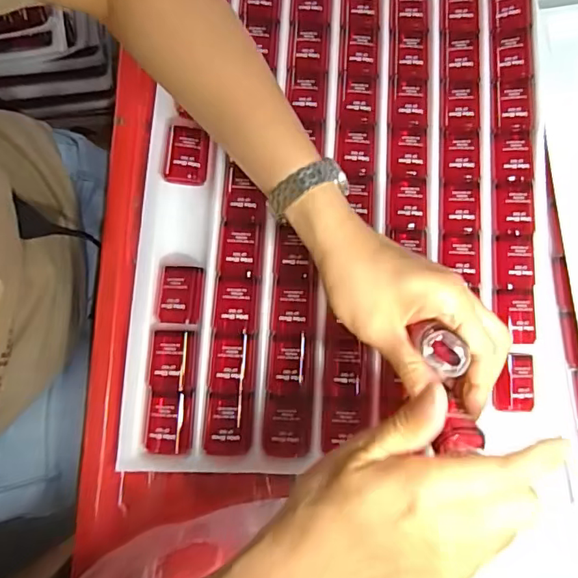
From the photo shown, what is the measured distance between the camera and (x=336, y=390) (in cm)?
36.6

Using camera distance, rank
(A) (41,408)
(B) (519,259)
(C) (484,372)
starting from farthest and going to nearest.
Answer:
1. (A) (41,408)
2. (B) (519,259)
3. (C) (484,372)

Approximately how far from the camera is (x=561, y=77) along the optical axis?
36.9cm

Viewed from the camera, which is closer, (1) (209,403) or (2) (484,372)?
(2) (484,372)

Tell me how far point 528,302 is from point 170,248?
0.270 metres

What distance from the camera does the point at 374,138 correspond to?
37.6 centimetres

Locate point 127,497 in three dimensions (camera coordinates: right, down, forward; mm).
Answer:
(-113, 147, 402)

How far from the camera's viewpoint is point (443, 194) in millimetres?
373

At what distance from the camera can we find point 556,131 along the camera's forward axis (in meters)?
0.370

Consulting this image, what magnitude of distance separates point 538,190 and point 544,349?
4.79 inches

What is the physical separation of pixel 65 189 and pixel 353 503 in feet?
1.162

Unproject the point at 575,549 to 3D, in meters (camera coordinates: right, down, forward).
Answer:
(0.209, 0.188, 0.370)

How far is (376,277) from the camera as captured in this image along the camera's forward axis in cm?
27.0

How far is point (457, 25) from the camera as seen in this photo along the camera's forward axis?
0.372 metres

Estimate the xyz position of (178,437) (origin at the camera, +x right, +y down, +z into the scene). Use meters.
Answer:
(-0.073, 0.099, 0.373)

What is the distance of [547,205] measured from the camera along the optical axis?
14.78 inches

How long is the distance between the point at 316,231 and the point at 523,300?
179 millimetres

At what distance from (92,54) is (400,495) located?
0.566m

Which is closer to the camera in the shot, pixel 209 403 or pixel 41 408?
pixel 209 403

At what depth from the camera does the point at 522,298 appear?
1.181ft

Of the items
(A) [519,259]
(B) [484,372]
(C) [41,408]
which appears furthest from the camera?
(C) [41,408]

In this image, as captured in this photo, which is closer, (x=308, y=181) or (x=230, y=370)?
(x=308, y=181)

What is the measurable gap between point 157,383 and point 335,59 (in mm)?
275
